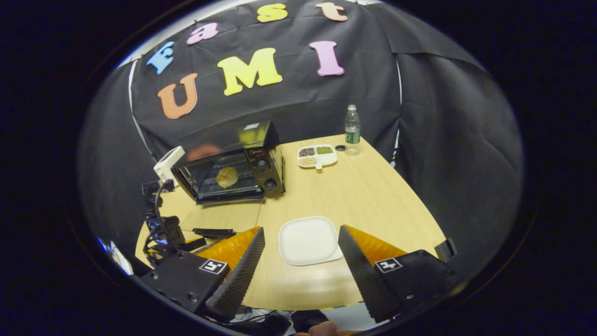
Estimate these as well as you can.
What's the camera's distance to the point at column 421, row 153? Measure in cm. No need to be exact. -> 67 cm, roughly.
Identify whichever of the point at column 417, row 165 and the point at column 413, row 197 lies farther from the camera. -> That's the point at column 417, row 165.
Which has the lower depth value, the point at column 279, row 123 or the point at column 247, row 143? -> the point at column 247, row 143
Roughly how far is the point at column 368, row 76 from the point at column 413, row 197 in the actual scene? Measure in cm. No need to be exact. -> That's roughly 83 cm.
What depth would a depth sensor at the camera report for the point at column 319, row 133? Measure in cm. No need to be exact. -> It's about 93 cm away.
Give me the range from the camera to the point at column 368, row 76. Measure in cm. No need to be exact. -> It's about 69 cm away.
